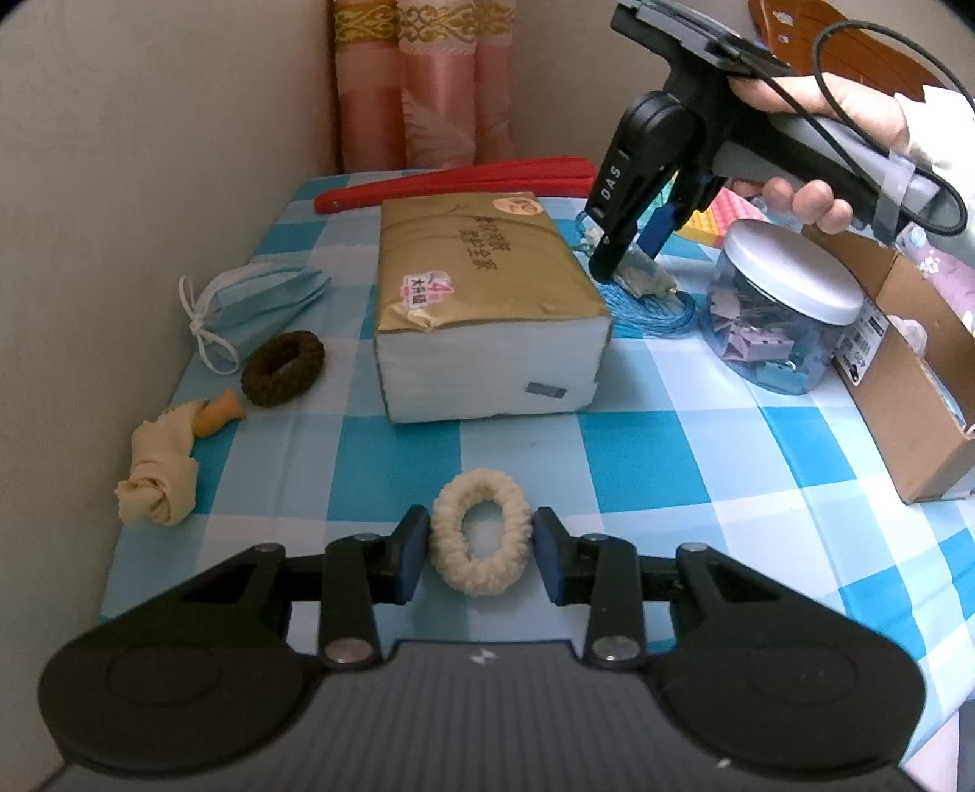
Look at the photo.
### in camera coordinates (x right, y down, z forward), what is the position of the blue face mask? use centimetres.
(-13.0, -6.0, 23.3)

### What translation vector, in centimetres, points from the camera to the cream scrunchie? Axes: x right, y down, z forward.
(-0.1, 4.9, 16.7)

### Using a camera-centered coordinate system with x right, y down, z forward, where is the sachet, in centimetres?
(10.9, -9.2, 28.6)

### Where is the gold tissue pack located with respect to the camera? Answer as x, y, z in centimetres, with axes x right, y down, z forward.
(-0.1, -4.0, 17.2)

